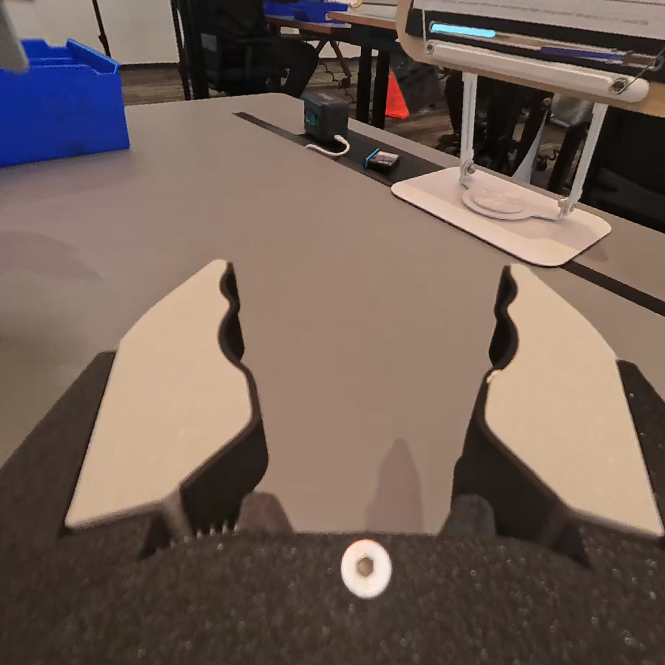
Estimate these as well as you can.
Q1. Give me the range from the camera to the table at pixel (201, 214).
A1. 416 mm.

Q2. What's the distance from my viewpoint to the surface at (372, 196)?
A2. 468 mm.

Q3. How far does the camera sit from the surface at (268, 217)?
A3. 419 mm.

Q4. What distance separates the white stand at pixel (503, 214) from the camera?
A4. 425 mm.

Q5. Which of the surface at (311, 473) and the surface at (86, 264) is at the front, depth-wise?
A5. The surface at (311, 473).

